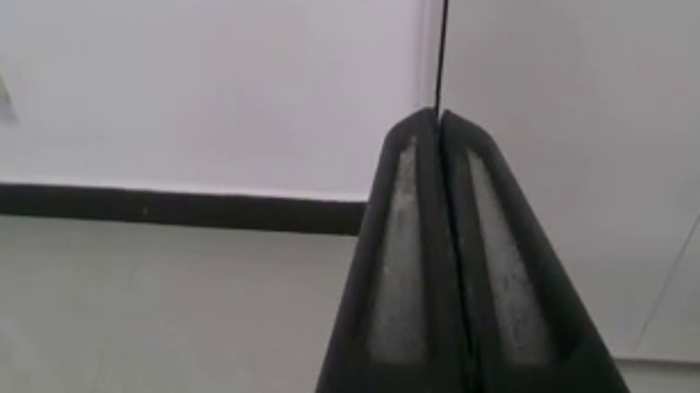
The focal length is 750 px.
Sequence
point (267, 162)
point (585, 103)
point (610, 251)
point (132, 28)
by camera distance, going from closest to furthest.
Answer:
point (585, 103) → point (610, 251) → point (132, 28) → point (267, 162)

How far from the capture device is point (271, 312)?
3.078 ft

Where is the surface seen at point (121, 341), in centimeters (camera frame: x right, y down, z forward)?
(-27.6, 17.6, 91.5)

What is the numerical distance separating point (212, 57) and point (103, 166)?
247mm

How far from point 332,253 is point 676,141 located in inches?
21.34

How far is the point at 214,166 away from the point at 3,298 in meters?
0.313

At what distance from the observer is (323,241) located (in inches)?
39.60

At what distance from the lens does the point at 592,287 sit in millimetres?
669

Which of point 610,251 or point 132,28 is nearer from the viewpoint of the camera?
point 610,251

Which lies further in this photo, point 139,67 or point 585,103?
point 139,67

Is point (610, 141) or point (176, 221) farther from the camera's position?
point (176, 221)

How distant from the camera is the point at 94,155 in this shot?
3.110ft

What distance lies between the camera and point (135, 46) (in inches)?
32.16

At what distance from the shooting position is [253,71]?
82.9 cm

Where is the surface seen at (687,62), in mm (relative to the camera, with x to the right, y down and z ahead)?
(222, -88, 477)

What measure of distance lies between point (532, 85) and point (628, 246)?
21.1 centimetres

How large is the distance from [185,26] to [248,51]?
0.071 m

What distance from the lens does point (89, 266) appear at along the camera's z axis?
38.65 inches

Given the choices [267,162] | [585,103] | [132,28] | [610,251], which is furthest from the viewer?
[267,162]

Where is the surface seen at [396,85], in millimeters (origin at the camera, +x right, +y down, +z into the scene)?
(52, -124, 826)

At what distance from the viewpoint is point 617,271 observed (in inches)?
25.65

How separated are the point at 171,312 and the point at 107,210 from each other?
17.7cm

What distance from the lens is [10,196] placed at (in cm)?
100.8
